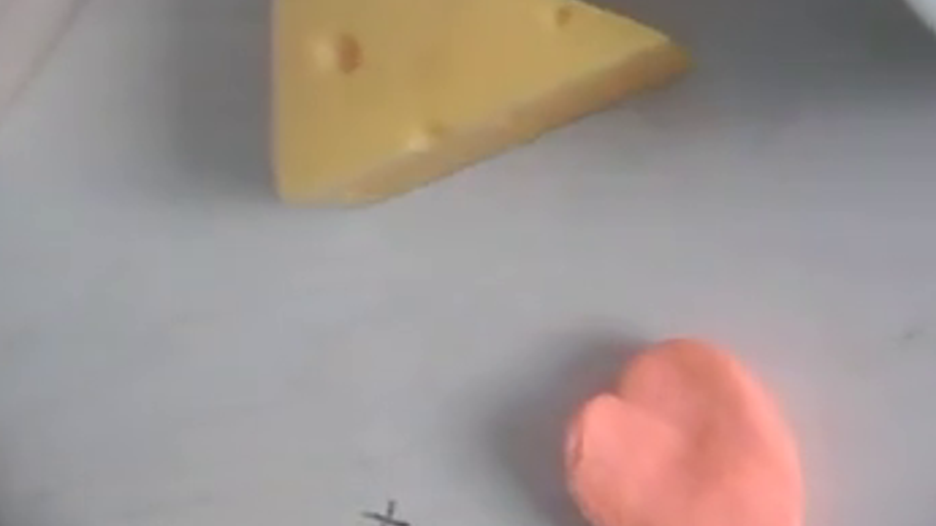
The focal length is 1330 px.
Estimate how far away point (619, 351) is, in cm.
25.8
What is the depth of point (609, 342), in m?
0.259
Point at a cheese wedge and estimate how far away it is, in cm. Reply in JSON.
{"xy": [419, 61], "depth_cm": 22.9}
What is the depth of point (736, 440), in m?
0.236
